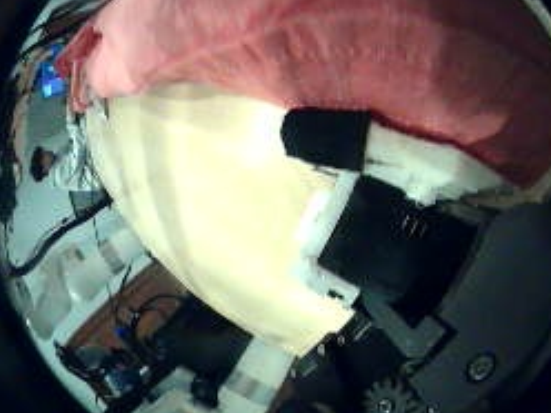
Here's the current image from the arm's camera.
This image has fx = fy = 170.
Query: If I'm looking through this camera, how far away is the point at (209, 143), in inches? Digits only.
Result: 3.3
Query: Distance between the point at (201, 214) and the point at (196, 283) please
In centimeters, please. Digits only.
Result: 18.1
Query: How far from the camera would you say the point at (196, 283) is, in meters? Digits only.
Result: 0.245
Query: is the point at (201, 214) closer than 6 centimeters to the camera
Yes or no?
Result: No
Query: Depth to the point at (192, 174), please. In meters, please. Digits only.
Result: 0.105
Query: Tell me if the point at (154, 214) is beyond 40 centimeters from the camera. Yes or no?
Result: No
